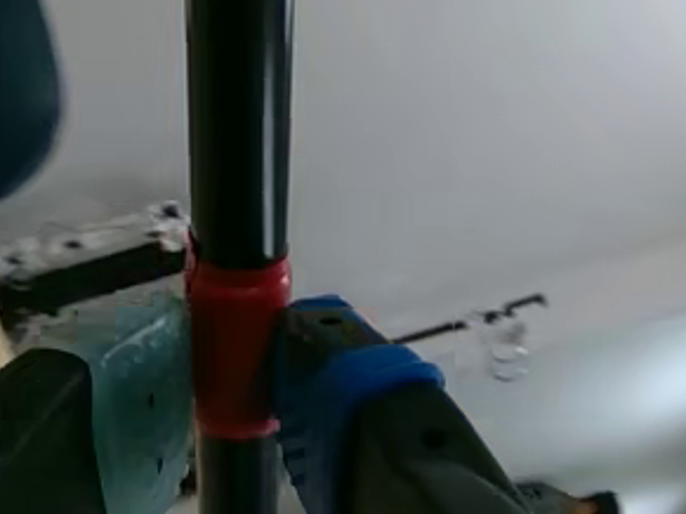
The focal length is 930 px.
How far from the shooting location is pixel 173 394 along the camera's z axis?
0.116m

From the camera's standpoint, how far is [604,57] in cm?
189.1

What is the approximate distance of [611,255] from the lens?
2675 mm

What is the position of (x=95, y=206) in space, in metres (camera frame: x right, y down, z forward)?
(-0.540, -0.110, 2.009)

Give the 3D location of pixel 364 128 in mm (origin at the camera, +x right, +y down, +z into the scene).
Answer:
(43, -267, 1951)

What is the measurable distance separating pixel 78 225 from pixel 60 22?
1.955ft

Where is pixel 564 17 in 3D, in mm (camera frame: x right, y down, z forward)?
(415, -448, 1762)

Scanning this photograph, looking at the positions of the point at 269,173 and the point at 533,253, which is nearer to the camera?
the point at 269,173

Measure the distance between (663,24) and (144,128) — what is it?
3.392 feet

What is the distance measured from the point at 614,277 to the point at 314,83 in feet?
4.232

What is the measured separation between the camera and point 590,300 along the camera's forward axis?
268.6 centimetres

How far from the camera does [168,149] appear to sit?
6.174 feet

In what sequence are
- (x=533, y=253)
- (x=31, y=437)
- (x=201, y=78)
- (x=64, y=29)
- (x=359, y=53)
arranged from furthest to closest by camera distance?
(x=533, y=253)
(x=359, y=53)
(x=64, y=29)
(x=201, y=78)
(x=31, y=437)

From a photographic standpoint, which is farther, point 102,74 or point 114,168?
point 114,168

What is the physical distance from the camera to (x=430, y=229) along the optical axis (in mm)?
2364

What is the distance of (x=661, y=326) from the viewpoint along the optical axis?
265.9cm

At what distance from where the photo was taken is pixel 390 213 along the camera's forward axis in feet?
7.415

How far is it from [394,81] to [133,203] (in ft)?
2.086

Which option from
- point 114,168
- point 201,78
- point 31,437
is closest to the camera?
point 31,437

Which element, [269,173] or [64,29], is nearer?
[269,173]

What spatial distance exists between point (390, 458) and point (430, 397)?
12 mm

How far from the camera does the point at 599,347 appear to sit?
2.671 meters

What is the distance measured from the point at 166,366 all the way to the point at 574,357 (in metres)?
2.665
